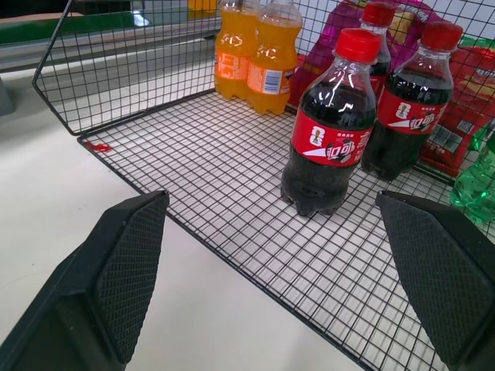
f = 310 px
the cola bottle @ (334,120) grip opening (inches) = 2.3
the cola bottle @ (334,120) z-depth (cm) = 22.0
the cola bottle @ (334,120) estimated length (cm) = 15.6
